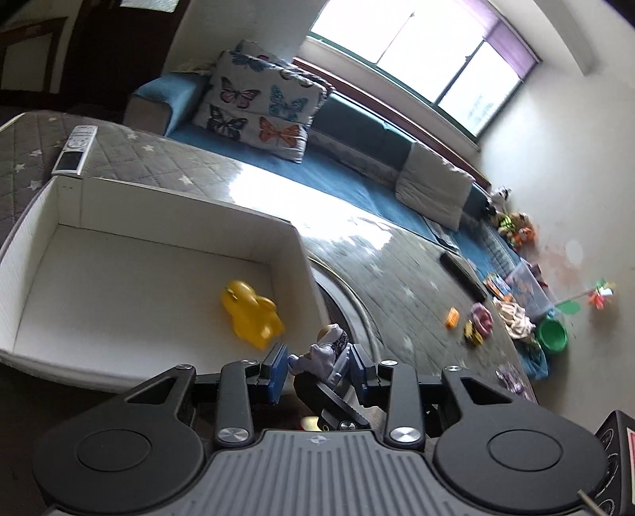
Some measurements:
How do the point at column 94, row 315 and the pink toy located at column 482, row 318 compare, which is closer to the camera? point at column 94, row 315
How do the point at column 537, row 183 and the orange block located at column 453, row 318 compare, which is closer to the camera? orange block located at column 453, row 318
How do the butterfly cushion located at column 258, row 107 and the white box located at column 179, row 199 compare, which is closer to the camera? white box
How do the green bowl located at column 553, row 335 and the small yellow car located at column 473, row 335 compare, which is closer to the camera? small yellow car
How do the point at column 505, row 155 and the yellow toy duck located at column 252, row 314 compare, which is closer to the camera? yellow toy duck located at column 252, row 314
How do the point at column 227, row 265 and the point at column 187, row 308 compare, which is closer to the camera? point at column 187, row 308
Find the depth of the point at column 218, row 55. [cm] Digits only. 131.8
